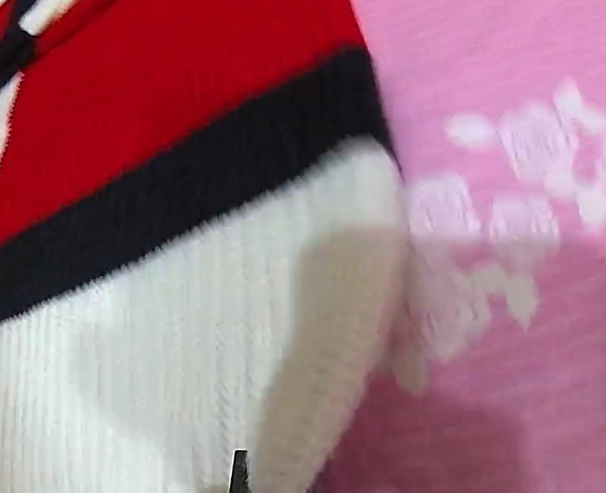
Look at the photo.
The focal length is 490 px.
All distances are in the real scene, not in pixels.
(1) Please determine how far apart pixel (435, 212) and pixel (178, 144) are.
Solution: 9.4 cm
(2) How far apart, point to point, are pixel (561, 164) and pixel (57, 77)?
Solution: 25.3 cm
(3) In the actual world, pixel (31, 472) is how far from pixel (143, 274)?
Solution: 9.2 cm
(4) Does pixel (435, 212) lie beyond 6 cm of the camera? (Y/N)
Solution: Y
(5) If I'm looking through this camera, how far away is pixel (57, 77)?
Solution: 24.4 cm
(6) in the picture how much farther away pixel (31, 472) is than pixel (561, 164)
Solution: 3.3 cm
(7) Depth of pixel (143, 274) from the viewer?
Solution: 15.9 cm
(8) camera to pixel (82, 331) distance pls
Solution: 16.4 cm
